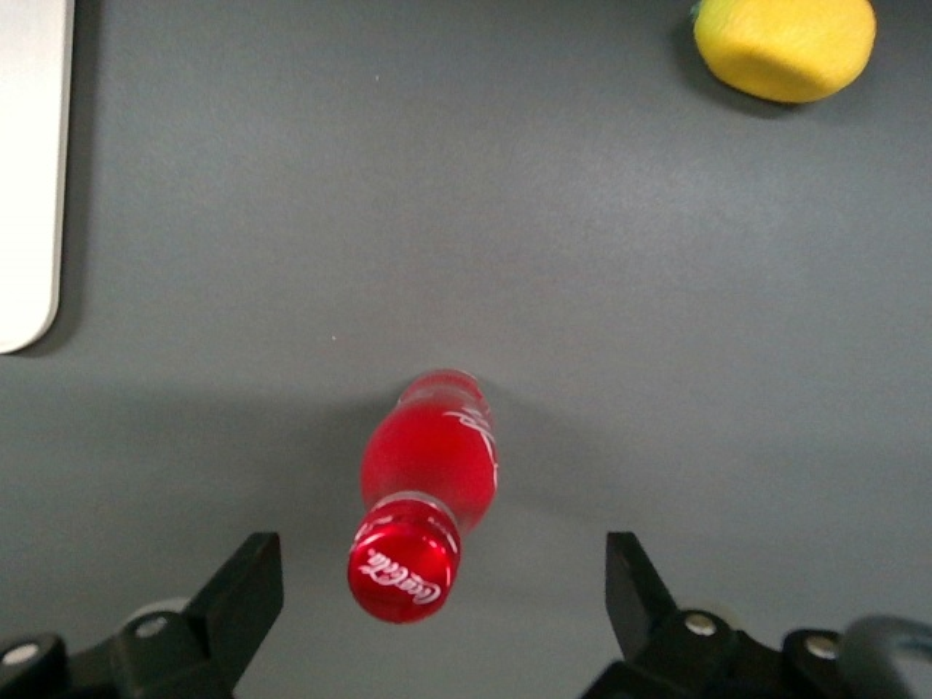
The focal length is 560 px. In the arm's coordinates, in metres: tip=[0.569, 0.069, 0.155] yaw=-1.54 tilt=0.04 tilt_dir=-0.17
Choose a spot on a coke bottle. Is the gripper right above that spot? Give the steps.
Coke bottle: pixel (425, 478)
Where the gripper would land: (437, 543)
Offset right in the picture ≈ -0.005 m
Offset up in the picture ≈ 0.012 m
Picture right, in the arm's axes = (cos(yaw), sin(yaw)) = (cos(-1.54), sin(-1.54)) = (0.031, -1.000)
Picture up, in the arm's axes = (-sin(yaw), cos(yaw)) = (1.000, 0.031)
Move = offset right × picture right + offset up × picture up = -0.005 × (0.031, -1.000) + 0.012 × (1.000, 0.031) = (0.012, 0.005) m
Target = tip + move = (0.569, 0.069) + (0.012, 0.005) = (0.581, 0.074) m
Length of the move = √(0.012² + 0.005²) = 0.013 m
Lined up (within 0.02 m)? 0.013 < 0.02, so yes
